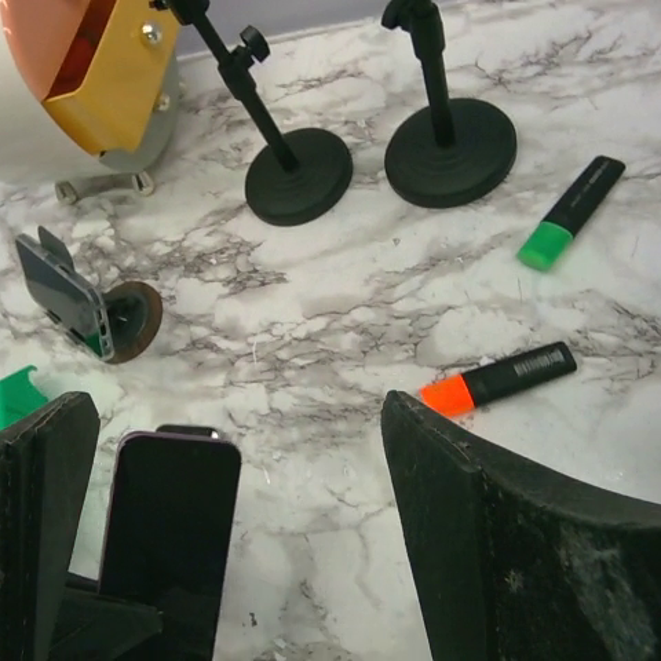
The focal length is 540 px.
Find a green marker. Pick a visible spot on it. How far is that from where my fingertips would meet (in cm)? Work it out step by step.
Where the fingertips would meet: pixel (236, 405), depth ≈ 14.9 cm
Green marker: pixel (570, 214), depth ≈ 40.6 cm
Forward = object depth - fingertip depth = 40.6 - 14.9 = 25.7 cm
Right of the fingertips ≈ 24.3 cm
Down from the fingertips ≈ -11.1 cm
Total distance = sqrt(forward^2 + right^2 + down^2) = sqrt(25.7^2 + 24.3^2 + (-11.1)^2) = 37.1 cm
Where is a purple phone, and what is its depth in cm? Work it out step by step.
Pixel: (175, 481)
Edges: (107, 538), (227, 556)
Size in pixels = sqrt((227 - 107)^2 + (556 - 538)^2) = 121 px
Real size ≈ 6.9 cm
Distance = focal length * real size / size in pixels = 540 * 6.9 / 121 = 30.8 cm
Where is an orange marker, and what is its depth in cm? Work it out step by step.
Pixel: (468, 391)
Edges: (492, 364), (505, 397)
Size in pixels = sqrt((505 - 492)^2 + (397 - 364)^2) = 35 px
Real size ≈ 2.5 cm
Distance = focal length * real size / size in pixels = 540 * 2.5 / 35 = 38.6 cm
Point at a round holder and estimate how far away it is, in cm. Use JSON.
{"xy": [433, 175], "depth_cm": 46.8}
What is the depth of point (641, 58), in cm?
44.9
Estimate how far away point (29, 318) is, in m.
0.64
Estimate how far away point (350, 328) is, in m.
0.46
